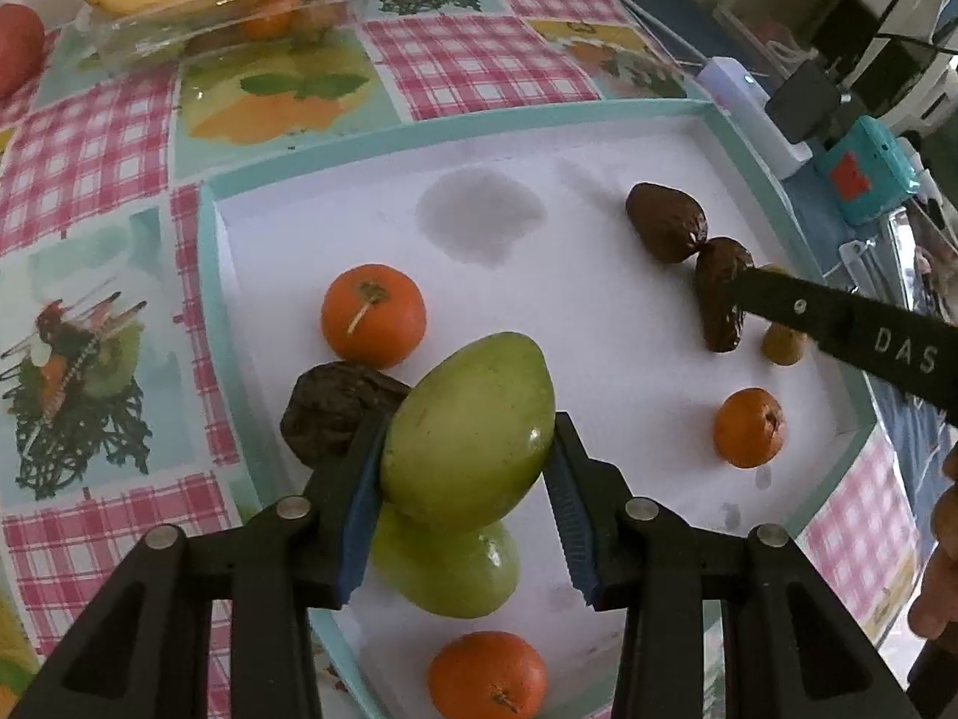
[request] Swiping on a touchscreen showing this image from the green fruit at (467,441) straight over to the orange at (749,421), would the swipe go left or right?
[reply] right
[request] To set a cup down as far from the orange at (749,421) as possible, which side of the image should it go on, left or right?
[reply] left
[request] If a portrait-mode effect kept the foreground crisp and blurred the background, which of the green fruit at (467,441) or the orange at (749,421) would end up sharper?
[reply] the green fruit
